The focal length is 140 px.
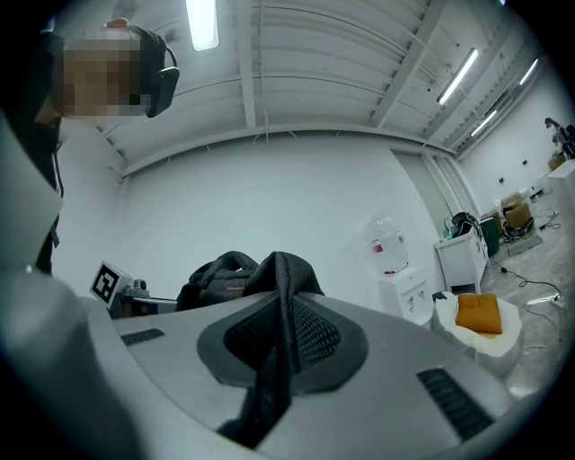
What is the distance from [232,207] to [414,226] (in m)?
1.985

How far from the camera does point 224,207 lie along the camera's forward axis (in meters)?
1.100

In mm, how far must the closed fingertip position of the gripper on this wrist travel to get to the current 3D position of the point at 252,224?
1019

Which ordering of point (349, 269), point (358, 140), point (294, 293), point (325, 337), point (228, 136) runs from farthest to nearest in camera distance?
1. point (358, 140)
2. point (228, 136)
3. point (349, 269)
4. point (294, 293)
5. point (325, 337)

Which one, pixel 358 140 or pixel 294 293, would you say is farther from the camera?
pixel 358 140

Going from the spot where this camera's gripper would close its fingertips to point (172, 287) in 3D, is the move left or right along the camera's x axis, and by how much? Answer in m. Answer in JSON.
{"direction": "left", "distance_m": 0.900}

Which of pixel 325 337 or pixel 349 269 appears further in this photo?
pixel 349 269

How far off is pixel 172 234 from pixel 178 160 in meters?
0.942

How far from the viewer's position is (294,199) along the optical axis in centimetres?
120.7

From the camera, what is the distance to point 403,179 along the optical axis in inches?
59.58

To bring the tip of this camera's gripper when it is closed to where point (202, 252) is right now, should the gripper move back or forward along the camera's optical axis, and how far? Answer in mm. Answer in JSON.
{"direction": "forward", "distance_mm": 847}

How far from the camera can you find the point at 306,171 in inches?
52.72

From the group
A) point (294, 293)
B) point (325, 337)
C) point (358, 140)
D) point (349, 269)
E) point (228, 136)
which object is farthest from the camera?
point (358, 140)

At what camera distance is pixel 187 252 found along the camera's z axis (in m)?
0.935

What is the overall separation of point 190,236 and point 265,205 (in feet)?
2.253

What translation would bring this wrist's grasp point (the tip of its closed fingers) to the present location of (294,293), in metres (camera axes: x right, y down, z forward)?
(0.011, -0.002, -0.009)

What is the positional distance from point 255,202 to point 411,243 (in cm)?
169.0

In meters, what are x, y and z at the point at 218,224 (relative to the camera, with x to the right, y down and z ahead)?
(-0.573, -0.025, 1.047)

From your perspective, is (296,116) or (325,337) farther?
(296,116)

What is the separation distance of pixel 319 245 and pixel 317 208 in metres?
0.337

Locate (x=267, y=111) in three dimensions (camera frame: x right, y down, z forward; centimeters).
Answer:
(-23.0, -126.5, 121.6)

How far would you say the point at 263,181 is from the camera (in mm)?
1233

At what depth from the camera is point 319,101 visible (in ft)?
3.966

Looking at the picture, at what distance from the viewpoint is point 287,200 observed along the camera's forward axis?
1.193 m

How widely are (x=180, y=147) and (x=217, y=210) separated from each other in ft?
3.223

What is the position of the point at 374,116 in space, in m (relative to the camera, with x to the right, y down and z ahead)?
(1.252, -1.618, 1.451)

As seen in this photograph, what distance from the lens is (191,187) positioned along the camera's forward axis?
113.5 centimetres
